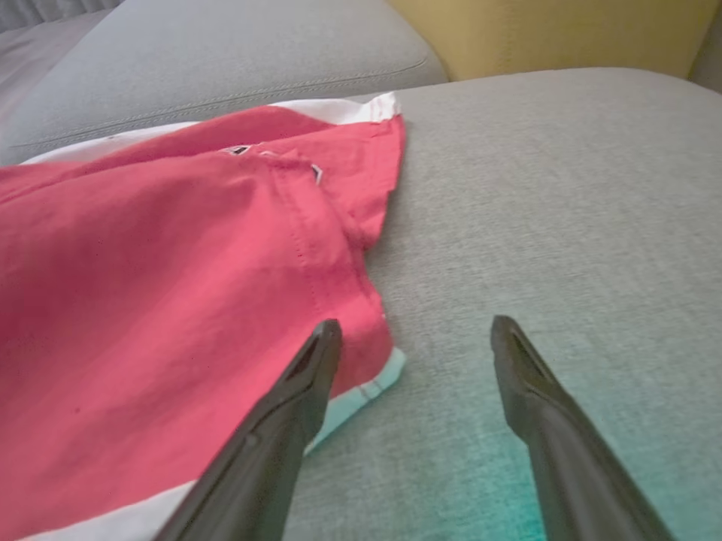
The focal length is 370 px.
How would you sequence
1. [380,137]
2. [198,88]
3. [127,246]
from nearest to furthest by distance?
[127,246] → [380,137] → [198,88]

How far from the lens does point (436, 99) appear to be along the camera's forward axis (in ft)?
0.909

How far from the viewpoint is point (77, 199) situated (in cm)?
13.9

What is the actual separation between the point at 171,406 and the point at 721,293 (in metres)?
0.202

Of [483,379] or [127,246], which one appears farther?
[127,246]

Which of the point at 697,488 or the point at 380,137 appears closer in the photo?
the point at 697,488

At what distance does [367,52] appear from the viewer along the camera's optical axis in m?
0.477

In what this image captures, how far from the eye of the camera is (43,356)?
5.13 inches

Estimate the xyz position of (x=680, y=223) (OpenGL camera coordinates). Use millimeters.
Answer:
(148, 23, -155)

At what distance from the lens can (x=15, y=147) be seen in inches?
17.80

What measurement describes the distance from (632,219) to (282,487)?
18.0 cm

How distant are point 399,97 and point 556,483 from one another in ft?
0.926

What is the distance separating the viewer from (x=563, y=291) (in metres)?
0.136

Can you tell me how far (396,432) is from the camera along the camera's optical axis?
0.109 metres

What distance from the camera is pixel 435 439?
0.107 metres

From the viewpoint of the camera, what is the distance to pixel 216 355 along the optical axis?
0.123m

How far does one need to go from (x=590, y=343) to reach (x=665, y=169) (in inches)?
5.28

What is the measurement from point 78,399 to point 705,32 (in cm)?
67.8

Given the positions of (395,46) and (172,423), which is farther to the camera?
(395,46)

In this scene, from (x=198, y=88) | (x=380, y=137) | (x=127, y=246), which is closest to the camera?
(x=127, y=246)

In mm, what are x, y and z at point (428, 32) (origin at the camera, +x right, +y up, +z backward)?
(98, 343, -551)

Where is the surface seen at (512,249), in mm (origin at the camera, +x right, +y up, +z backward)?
(65, 9, -154)

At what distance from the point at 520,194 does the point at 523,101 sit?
0.122 m
